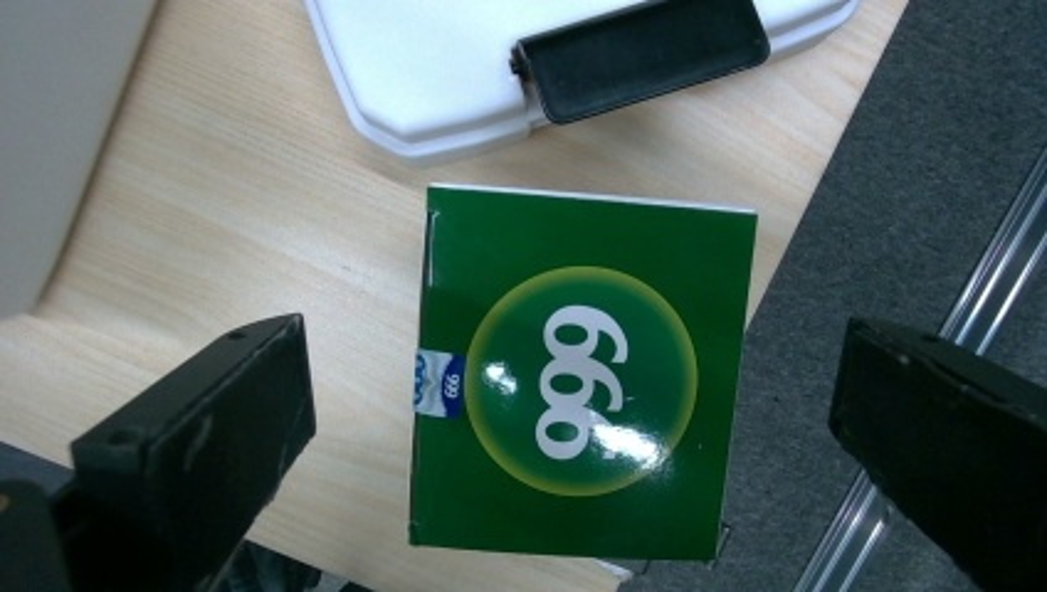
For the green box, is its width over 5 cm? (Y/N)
Y
